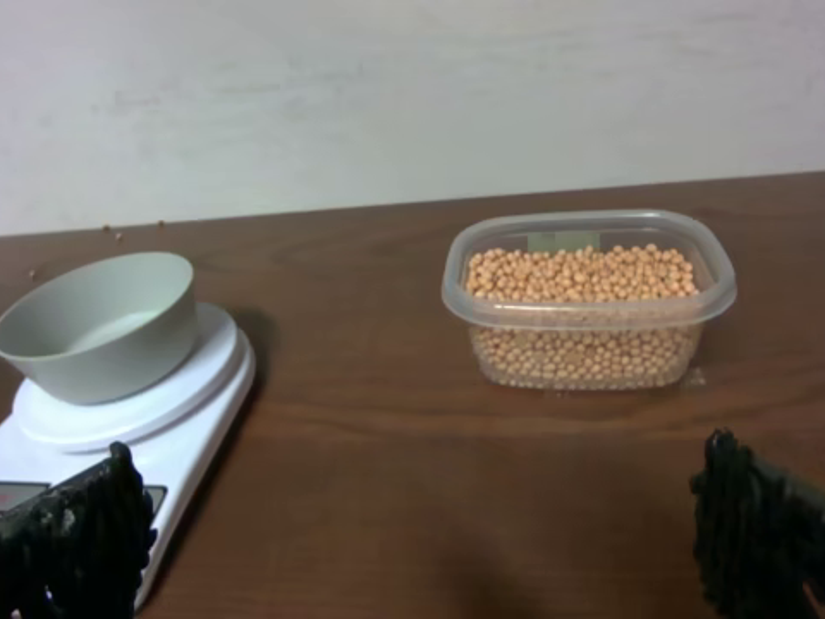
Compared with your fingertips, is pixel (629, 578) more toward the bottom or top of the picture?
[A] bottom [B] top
[A]
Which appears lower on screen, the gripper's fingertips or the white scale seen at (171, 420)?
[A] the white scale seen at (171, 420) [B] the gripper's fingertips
[B]
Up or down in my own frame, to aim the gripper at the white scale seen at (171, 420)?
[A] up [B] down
[B]
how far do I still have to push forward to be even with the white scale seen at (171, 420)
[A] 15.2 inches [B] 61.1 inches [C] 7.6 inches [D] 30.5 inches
[C]
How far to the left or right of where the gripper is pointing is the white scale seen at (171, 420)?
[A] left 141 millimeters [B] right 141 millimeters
[A]
